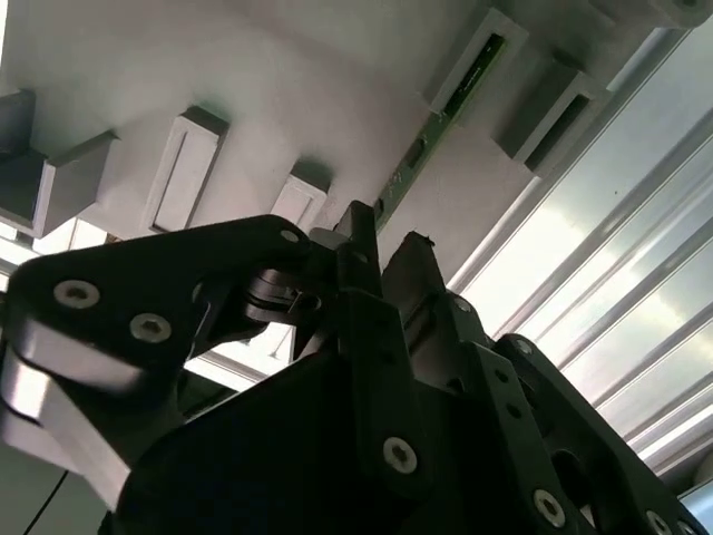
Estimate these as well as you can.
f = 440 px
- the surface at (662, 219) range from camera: 0.201 metres
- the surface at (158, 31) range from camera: 0.161 metres
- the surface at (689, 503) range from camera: 0.262 metres
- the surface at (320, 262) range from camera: 0.119 metres
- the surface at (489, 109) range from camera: 0.172 metres
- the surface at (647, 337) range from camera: 0.235 metres
